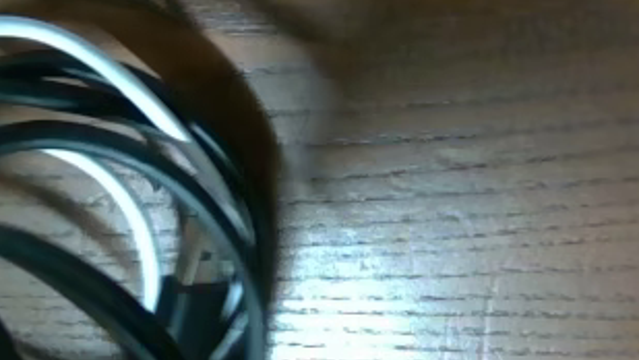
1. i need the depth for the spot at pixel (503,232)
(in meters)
0.124
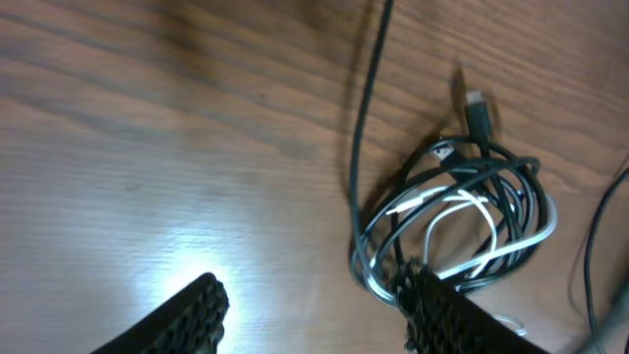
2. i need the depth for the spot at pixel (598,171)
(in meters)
0.294
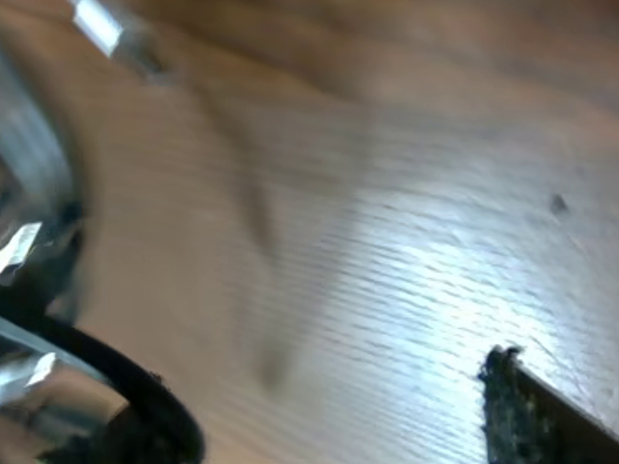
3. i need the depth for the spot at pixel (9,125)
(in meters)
0.264
